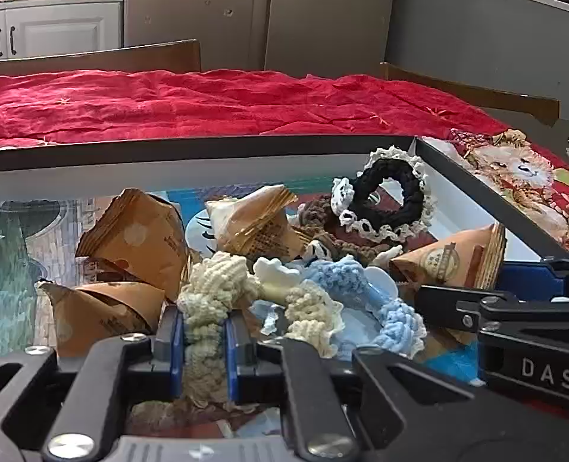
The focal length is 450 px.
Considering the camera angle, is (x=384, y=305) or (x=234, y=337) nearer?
(x=234, y=337)

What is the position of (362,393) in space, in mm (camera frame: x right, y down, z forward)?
(18, 35, 91)

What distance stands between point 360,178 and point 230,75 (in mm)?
332

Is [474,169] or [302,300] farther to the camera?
[474,169]

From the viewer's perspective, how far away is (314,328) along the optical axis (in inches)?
6.26

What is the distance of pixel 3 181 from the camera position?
0.751 ft

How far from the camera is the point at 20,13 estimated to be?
51.15 inches

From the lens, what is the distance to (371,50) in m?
1.487

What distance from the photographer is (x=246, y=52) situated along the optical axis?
134.4cm

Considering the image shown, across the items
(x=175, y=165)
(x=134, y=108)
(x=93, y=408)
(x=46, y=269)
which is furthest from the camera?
(x=134, y=108)

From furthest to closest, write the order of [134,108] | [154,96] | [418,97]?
[418,97]
[154,96]
[134,108]

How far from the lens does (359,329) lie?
0.197 m

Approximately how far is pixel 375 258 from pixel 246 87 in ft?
1.153

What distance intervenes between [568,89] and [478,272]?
1.033 metres

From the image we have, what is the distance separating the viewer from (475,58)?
1.207 meters

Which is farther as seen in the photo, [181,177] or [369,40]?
[369,40]

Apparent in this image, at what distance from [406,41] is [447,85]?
0.771 m

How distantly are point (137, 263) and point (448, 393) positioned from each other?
15.0 cm

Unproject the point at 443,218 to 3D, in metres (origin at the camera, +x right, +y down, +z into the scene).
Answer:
(0.117, -0.008, 0.312)

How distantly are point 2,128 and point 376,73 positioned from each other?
1.421m

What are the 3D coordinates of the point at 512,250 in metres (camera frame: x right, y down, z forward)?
(0.152, 0.014, 0.266)

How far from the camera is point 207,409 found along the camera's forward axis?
152 mm

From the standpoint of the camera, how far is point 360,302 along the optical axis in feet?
0.676
